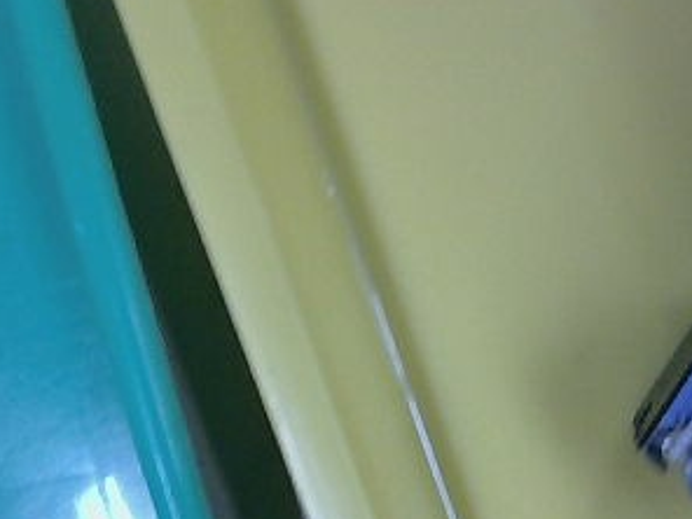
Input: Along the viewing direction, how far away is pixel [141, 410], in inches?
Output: About 9.5 in.
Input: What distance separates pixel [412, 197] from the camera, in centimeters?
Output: About 24.7 cm.
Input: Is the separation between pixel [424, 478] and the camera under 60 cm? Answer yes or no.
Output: Yes.
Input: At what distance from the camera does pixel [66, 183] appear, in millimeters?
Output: About 242 mm.
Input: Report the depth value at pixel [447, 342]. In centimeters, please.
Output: About 24.9 cm.
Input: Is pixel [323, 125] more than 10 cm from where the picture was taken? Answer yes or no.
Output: Yes.
